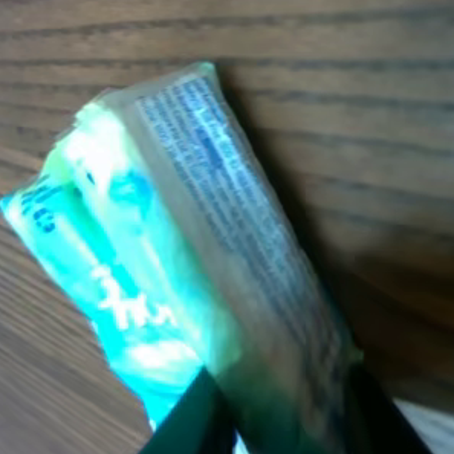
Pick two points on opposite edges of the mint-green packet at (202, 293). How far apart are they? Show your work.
Real span ≈ 4.1 cm
Opposite edges: (103, 344), (297, 246)
Span in pixels = √((297 − 103)² + (344 − 246)²) = 217 px
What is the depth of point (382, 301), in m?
0.094
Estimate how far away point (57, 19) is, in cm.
11.6
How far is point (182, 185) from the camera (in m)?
0.077
